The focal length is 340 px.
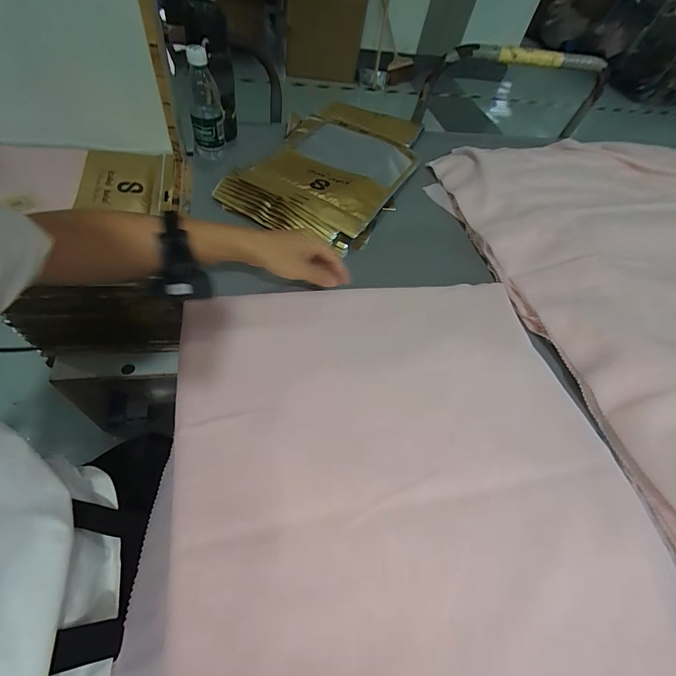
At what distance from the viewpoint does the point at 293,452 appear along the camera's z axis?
400mm

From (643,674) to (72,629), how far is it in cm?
52.9

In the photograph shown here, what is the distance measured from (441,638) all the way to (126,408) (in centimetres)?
101.9

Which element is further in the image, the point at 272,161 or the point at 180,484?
the point at 272,161

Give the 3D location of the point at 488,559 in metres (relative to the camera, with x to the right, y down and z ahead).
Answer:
(0.156, 0.233, 0.363)

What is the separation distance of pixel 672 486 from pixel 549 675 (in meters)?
0.266

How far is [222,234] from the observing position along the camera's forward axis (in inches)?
16.14

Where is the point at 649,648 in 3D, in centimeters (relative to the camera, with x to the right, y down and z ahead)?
(29.3, 29.4, 33.2)

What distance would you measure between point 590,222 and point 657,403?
368 millimetres

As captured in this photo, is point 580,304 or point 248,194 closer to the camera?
point 580,304

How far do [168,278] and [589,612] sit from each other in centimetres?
57.1

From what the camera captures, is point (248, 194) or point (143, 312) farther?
point (143, 312)

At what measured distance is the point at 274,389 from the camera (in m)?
0.444

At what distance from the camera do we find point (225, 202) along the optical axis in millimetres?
610

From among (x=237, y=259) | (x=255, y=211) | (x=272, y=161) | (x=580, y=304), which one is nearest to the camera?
(x=237, y=259)

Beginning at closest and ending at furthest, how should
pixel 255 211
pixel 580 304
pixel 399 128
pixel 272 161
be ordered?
pixel 580 304 < pixel 255 211 < pixel 272 161 < pixel 399 128

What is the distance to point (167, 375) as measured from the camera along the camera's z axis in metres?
0.824

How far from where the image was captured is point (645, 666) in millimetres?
323

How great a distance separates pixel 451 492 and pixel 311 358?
236mm

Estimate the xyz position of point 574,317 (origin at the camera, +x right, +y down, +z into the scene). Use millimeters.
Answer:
(350, -31, 529)

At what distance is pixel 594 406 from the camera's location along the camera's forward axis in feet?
1.590

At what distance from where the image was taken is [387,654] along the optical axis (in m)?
0.311

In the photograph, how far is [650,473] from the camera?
435 millimetres
